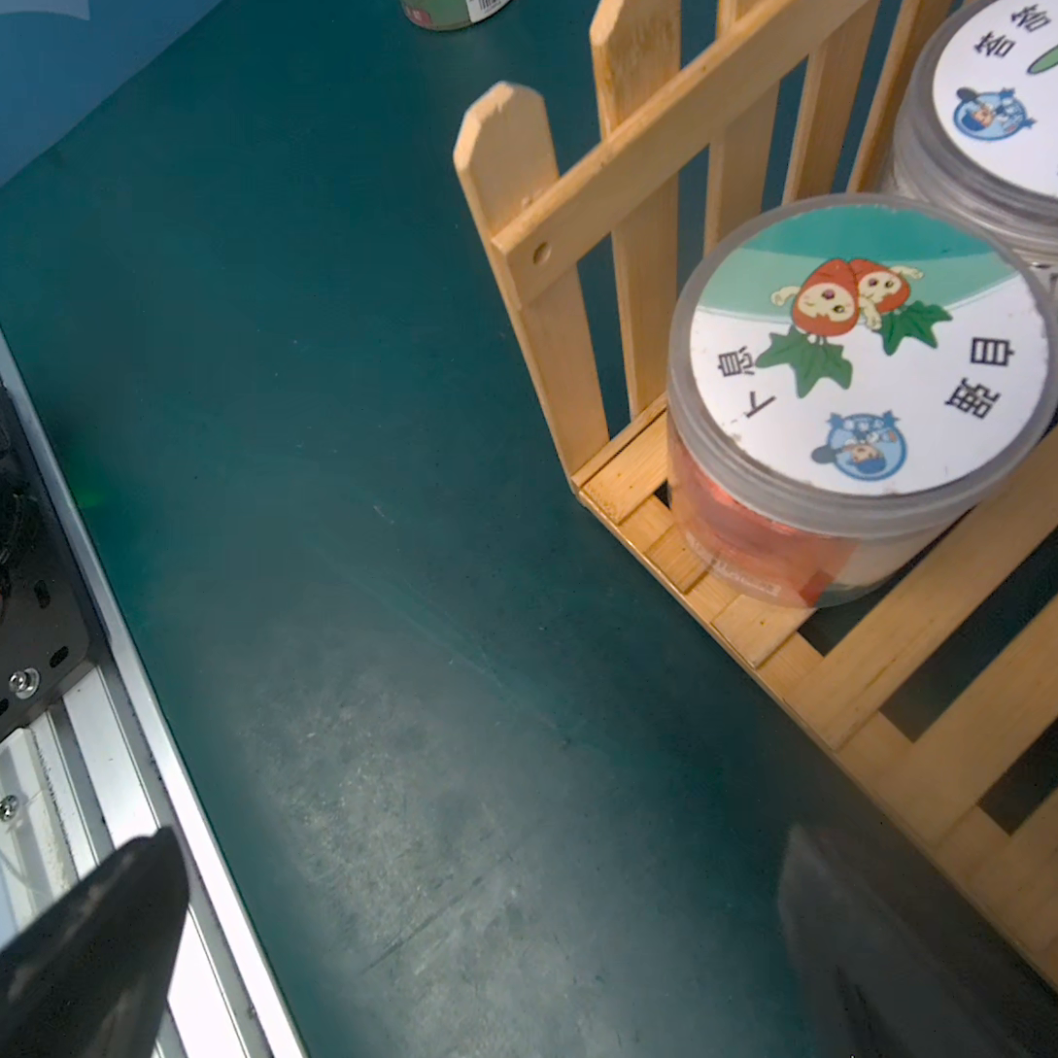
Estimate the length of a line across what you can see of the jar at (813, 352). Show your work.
Actual size: about 8.5 cm
Edge pixels: (722, 242), (953, 521)
Size in pixels = sqrt((953 - 722)^2 + (521 - 242)^2) = 362 px
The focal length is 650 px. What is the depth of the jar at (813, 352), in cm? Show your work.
Distance = focal length * actual size / size in pixels = 650 * 8.5 / 362 = 15.3 cm
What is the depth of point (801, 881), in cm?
9.0
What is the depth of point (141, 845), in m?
0.093
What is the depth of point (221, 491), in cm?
32.7
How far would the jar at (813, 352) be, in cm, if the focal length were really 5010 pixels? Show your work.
Distance = focal length * actual size / size in pixels = 5010 * 8.5 / 362 = 117.6 cm
